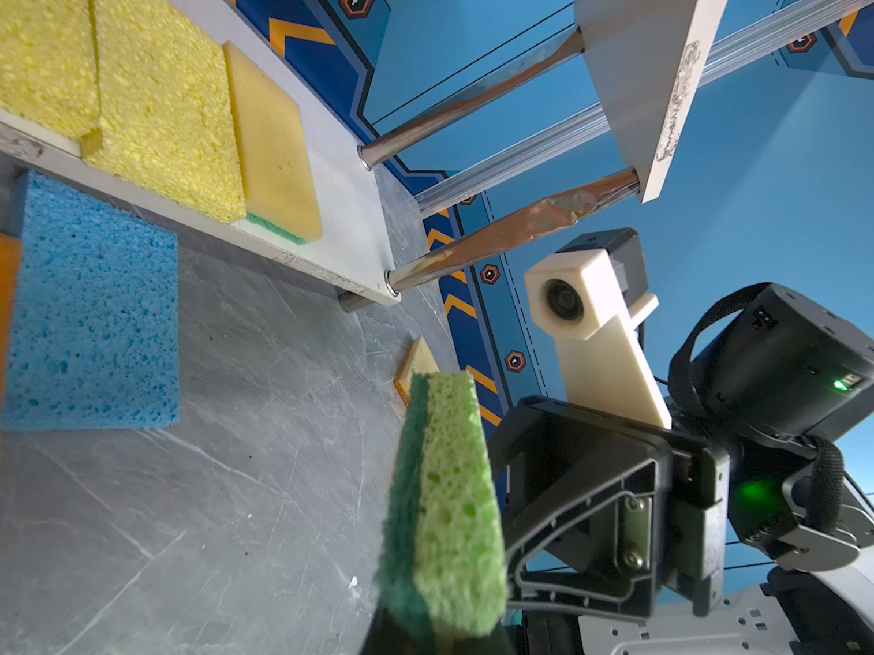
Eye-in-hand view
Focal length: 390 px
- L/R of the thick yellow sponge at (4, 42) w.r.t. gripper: left
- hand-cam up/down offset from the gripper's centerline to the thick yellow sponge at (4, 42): up: 0.112 m
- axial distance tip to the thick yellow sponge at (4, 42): 0.114 m
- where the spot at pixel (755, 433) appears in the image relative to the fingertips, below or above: above
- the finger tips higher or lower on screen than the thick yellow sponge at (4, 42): lower
